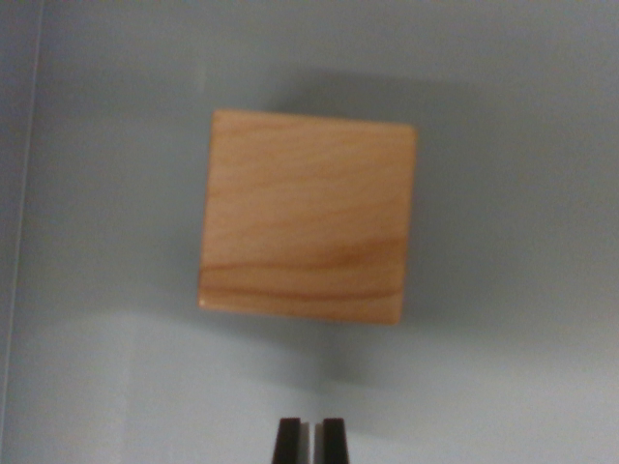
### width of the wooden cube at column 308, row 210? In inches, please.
A grasp on the wooden cube at column 308, row 210 requires a jaw opening of about 1.7 inches.

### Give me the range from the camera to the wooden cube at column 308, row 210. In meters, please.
The wooden cube at column 308, row 210 sits 0.125 meters from the camera.

